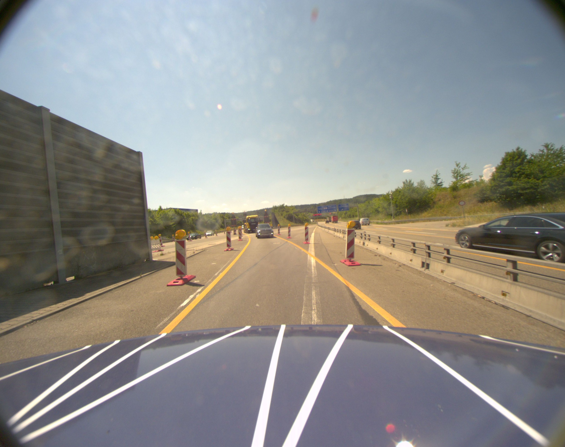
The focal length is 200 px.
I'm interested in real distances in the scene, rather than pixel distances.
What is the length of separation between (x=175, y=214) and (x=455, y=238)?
8496 cm

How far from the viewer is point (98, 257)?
25.8 ft

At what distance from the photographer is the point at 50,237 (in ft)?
21.0

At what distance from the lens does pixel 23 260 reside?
571 centimetres

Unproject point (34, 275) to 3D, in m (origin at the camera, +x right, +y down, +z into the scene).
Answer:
(-7.41, 1.48, 5.90)

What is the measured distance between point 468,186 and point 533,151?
13400mm

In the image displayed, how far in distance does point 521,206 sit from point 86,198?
5092cm

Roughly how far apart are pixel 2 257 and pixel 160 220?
71.3m

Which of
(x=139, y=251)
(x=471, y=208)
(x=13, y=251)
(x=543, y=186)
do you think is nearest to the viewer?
(x=13, y=251)

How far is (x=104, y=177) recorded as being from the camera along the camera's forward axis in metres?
8.50

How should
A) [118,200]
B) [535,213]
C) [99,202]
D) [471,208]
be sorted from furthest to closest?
[471,208], [535,213], [118,200], [99,202]

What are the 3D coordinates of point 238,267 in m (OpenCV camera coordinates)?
(-1.87, 1.72, 8.19)

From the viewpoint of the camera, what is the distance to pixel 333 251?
10.6 meters

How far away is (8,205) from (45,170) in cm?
149

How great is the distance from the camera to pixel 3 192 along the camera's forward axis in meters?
5.48

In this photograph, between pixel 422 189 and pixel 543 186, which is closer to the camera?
pixel 543 186

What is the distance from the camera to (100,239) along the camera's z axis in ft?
26.5

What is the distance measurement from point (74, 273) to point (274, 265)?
7021mm

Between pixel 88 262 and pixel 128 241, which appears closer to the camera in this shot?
pixel 88 262

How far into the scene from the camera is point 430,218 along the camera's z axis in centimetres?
4156

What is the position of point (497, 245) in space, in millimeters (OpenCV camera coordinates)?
(7862, 740, 7303)

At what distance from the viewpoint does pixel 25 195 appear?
5926mm

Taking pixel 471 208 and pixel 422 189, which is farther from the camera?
pixel 422 189
